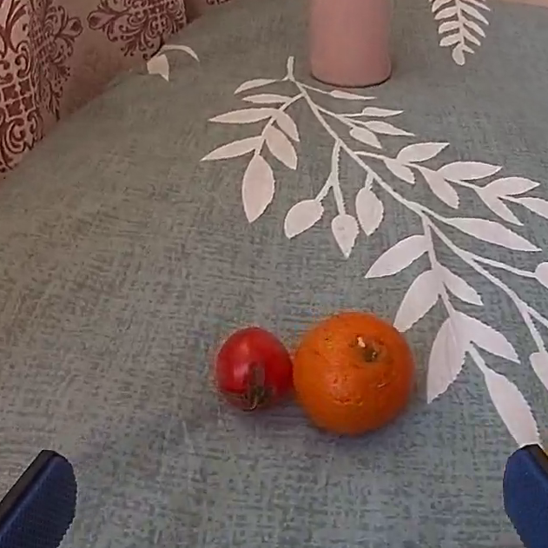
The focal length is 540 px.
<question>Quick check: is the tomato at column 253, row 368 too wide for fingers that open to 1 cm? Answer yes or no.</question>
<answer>Yes.</answer>
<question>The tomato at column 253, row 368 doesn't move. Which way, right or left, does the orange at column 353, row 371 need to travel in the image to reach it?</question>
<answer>Left.</answer>
